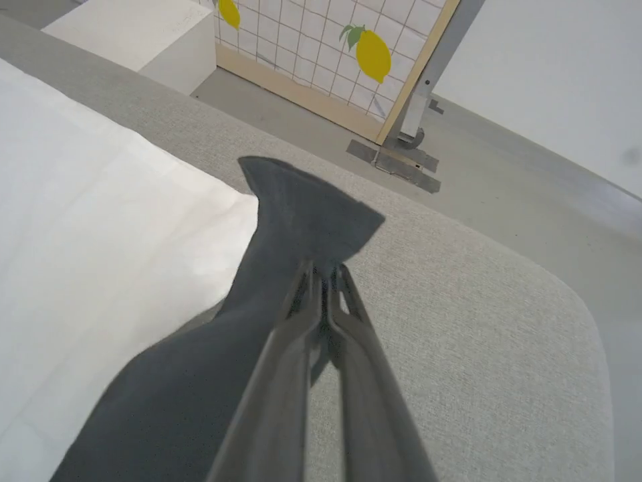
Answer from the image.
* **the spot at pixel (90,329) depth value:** 7.7in.
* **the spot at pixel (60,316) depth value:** 7.7in.
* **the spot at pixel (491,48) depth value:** 29.0in.
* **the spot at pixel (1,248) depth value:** 8.0in.
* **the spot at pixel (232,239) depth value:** 9.8in.
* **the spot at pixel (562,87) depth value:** 29.4in.
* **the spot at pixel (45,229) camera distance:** 8.5in.
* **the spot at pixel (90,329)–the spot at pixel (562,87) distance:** 38.3in.
